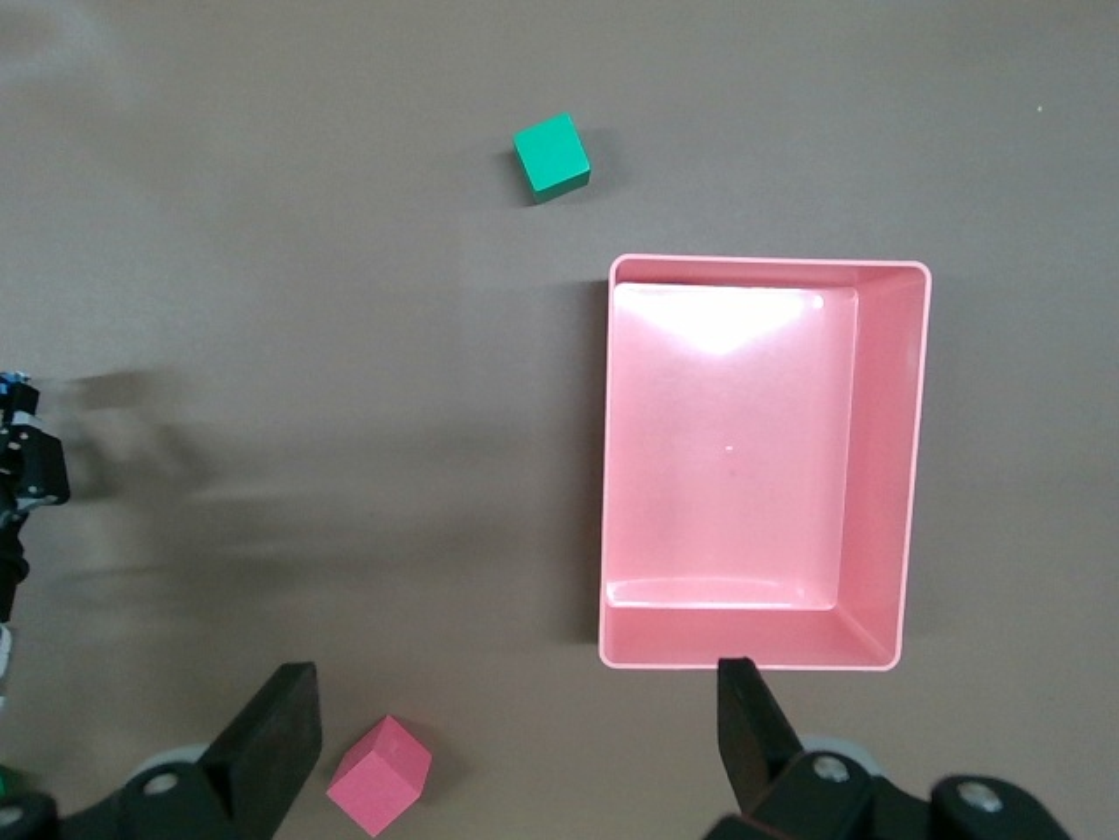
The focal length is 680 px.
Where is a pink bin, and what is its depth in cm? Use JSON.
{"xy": [761, 641], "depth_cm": 58.1}
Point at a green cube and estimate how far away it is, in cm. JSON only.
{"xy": [549, 156], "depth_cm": 54.8}
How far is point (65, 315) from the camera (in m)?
0.60
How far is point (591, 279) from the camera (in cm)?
60.1
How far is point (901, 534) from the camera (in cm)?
54.4
